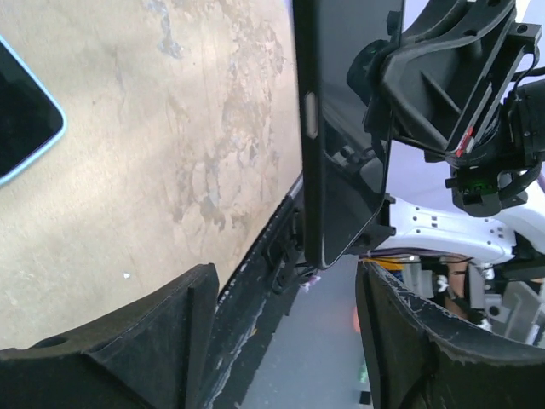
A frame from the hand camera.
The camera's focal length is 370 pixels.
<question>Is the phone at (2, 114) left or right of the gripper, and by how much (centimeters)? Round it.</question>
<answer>17 centimeters to the left</answer>
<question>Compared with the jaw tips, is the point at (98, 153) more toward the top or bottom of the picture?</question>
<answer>top</answer>
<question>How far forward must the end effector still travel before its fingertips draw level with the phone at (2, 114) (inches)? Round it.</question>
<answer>4 inches</answer>
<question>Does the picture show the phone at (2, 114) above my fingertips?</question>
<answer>yes</answer>
